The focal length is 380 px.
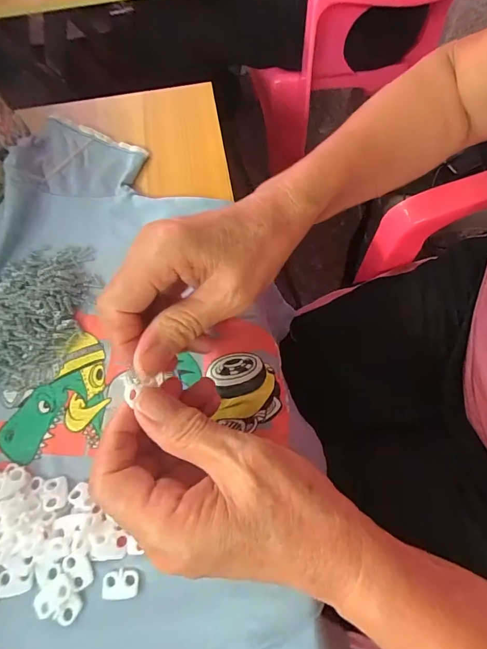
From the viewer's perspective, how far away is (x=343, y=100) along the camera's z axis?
1.028 metres

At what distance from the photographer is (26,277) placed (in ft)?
0.992

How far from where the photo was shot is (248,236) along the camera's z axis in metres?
0.207

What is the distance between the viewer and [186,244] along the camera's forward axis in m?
0.196

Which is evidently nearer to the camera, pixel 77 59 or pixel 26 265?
pixel 26 265

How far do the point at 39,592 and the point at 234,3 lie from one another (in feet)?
2.617

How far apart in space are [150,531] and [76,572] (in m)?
0.089

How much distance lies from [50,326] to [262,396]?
15.7cm

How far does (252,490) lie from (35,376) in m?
0.181

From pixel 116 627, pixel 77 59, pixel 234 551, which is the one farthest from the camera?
pixel 77 59

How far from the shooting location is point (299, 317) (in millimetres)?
442

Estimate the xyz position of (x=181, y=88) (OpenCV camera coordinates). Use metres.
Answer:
(-0.065, -0.255, 0.384)

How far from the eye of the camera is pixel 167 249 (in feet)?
0.634

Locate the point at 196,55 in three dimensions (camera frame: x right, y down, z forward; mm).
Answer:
(-99, -573, 747)

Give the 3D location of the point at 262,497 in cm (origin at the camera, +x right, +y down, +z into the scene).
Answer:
(1.0, 7.3, 18.0)

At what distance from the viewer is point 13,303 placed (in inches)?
11.32

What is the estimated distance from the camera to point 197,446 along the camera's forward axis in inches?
7.62

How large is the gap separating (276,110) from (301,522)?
84.0 centimetres

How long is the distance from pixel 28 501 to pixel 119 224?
200 mm

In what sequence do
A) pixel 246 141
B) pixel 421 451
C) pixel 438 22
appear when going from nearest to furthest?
pixel 421 451
pixel 438 22
pixel 246 141

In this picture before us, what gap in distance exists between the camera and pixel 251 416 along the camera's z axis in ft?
0.842

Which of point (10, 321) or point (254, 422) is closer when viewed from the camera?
point (254, 422)

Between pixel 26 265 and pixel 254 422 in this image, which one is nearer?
pixel 254 422
